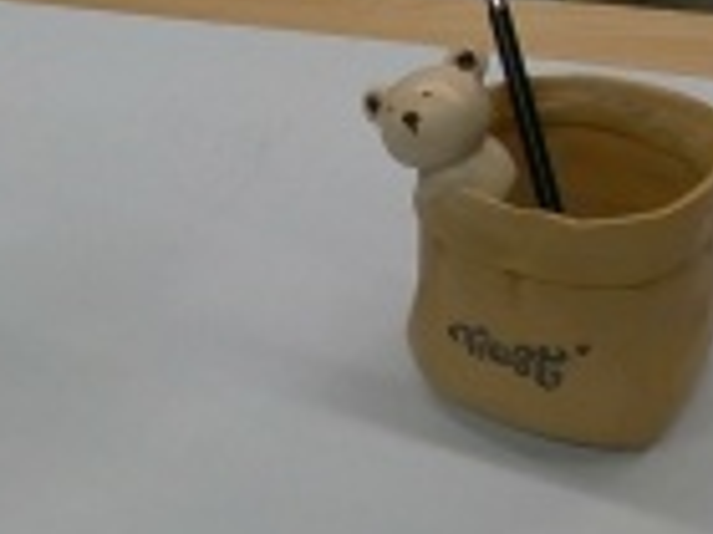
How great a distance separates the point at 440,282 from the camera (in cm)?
29.5

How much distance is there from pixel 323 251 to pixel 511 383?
0.115 meters

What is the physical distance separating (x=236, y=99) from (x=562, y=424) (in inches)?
10.02

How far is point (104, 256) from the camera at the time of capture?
1.337 feet

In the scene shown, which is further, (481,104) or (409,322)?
(409,322)

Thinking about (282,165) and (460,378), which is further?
(282,165)

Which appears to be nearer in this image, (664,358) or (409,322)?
(664,358)

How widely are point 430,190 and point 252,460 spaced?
0.315 ft

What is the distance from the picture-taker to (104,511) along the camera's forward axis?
0.306m

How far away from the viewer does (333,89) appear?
0.487 m

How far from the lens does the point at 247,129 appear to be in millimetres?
470

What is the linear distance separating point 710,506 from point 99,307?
8.17 inches

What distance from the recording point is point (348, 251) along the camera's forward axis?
0.390 metres

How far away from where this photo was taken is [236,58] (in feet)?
1.727

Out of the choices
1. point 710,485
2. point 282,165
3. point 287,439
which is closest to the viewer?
point 710,485

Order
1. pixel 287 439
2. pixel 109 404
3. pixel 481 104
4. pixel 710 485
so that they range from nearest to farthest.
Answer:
pixel 481 104 < pixel 710 485 < pixel 287 439 < pixel 109 404

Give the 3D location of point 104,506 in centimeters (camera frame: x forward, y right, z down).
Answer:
(30.8, -7.2, 6.8)

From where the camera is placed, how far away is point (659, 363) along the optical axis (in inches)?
11.26

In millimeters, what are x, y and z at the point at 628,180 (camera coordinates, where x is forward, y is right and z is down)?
(316, 74, -24)

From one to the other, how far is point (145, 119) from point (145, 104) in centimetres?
1.2

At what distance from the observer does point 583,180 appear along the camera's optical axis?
1.060ft

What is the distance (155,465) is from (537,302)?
12.1 cm

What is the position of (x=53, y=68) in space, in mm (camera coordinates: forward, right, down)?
(550, -155, -101)
